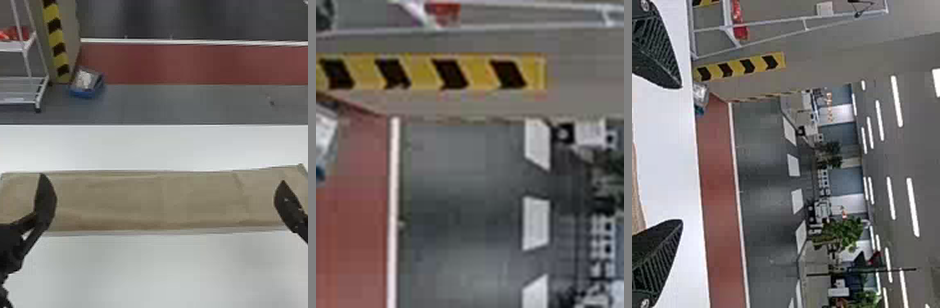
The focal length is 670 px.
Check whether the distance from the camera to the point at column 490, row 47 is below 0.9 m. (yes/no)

No.

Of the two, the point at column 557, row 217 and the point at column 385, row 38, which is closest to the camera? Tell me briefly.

the point at column 385, row 38

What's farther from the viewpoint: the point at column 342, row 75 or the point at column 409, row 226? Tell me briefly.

Farther: the point at column 409, row 226

